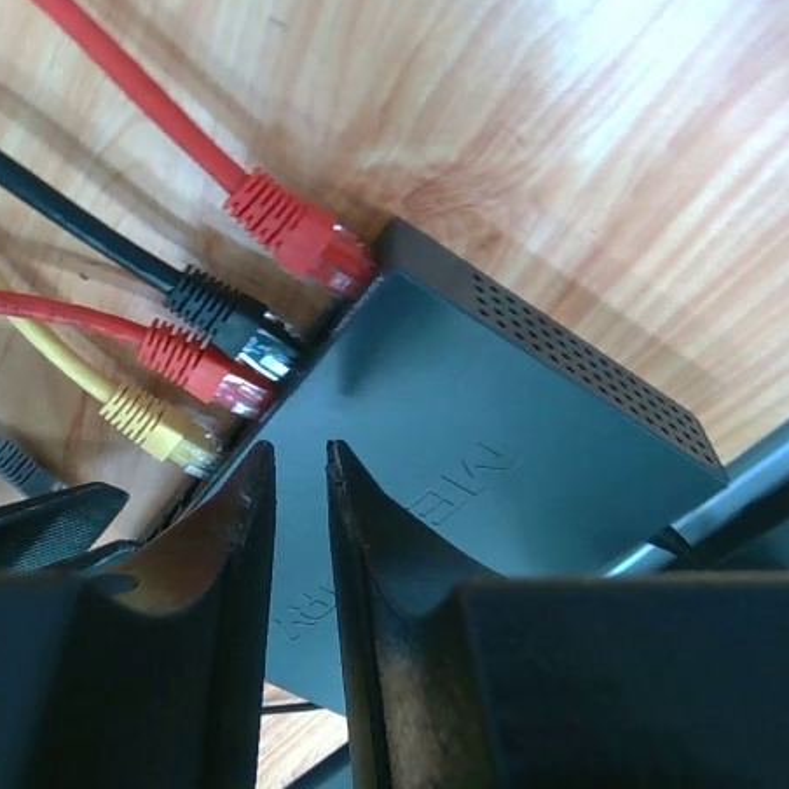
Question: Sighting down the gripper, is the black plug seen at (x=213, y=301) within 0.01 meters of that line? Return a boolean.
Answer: false

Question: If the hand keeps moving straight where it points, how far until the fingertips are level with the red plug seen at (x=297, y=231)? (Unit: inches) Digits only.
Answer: 1.2

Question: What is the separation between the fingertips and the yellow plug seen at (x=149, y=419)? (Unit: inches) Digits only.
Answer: 2.0

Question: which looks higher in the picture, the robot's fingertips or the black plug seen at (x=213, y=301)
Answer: the black plug seen at (x=213, y=301)

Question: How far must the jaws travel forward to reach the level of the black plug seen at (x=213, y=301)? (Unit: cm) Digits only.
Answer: 3.1

